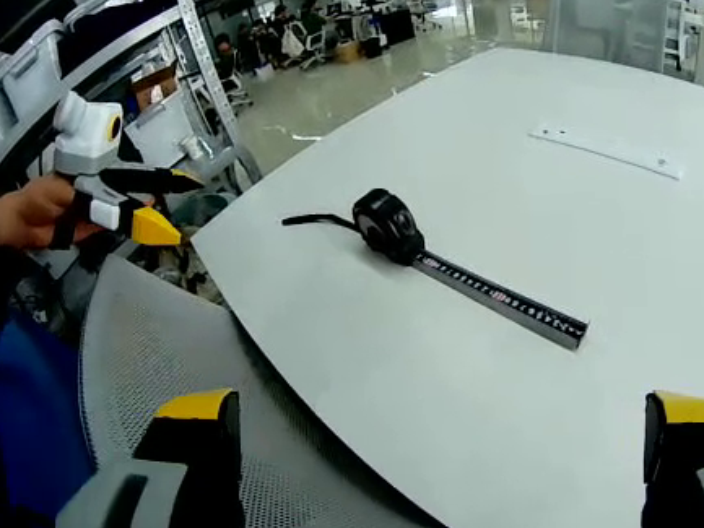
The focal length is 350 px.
Q1. What depth does the camera see the tape measure near column 387, row 223 at in cm? No need to be exact.
A1. 40 centimetres

Q2. Find the depth of the point at column 446, row 163. Give it in cm. No need to be exact.
A2. 56 centimetres

Q3. Pick the nearer of the point at column 350, row 406 and the point at column 605, row 176.
A3. the point at column 350, row 406

Q4. The point at column 690, row 18 — depth in cm? No need to be exact.
A4. 114 centimetres

Q5. Quick one: the point at column 553, row 39 or the point at column 690, row 46, which is farther out from the camera?
A5. the point at column 690, row 46

Q6. Could you check if the point at column 338, row 307 is closer to the camera than 19 centimetres?
A6. no

